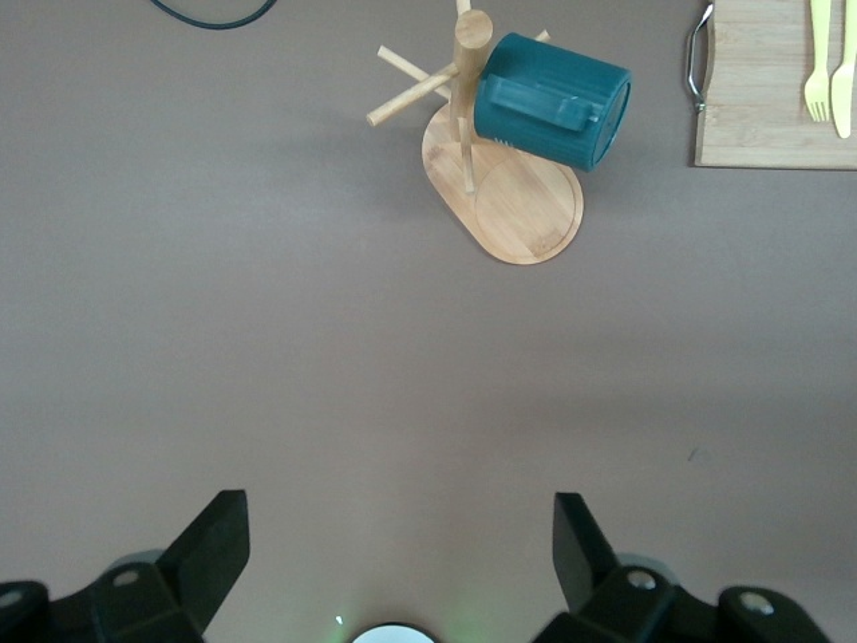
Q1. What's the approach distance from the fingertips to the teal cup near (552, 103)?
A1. 21.1 centimetres.

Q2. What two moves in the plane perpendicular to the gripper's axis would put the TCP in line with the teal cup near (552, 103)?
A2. Right 9.2 centimetres, up 19.9 centimetres.

